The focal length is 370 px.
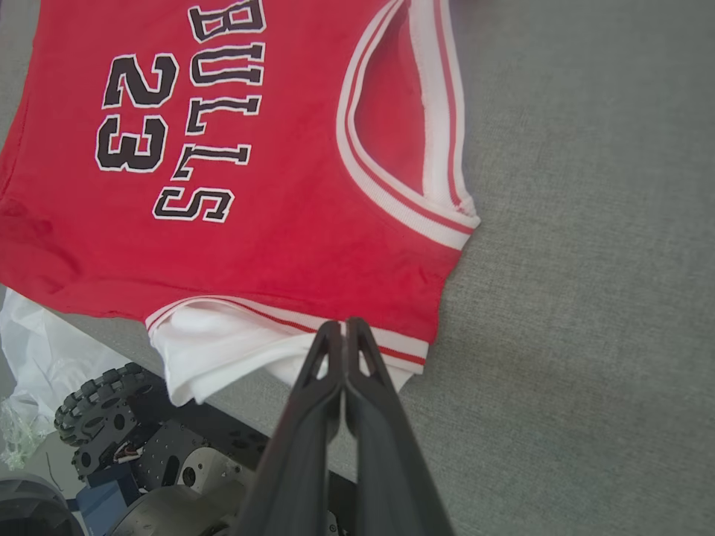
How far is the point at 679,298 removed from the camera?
5.97 inches

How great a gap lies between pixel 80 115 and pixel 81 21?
0.09 m

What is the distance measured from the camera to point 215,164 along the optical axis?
0.23m

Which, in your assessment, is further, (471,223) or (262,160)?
(262,160)

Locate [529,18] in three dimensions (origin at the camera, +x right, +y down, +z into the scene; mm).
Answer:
(82, -120, 186)

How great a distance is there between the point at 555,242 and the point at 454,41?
113 mm

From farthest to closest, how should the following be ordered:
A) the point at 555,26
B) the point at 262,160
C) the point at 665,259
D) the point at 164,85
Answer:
the point at 164,85, the point at 262,160, the point at 555,26, the point at 665,259

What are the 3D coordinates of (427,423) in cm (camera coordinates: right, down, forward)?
(3.5, 7.9, 18.3)

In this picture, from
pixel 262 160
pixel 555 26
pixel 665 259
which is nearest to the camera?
pixel 665 259

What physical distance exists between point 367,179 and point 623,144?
0.369ft

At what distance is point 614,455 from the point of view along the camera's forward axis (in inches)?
6.07

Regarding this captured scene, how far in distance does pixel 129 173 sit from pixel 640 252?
0.30m

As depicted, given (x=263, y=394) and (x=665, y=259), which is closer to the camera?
(x=665, y=259)

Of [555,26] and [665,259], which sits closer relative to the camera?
[665,259]

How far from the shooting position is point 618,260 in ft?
0.53

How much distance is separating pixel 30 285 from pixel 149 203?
0.375 feet

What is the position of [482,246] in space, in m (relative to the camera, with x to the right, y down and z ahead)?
(0.059, -0.010, 0.179)

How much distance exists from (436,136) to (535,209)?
0.190 feet

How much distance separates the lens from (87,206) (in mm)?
272

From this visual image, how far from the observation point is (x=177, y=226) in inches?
9.38

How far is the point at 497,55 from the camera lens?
18.8 cm

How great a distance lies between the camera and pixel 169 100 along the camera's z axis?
0.830 ft

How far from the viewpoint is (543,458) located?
0.537 feet
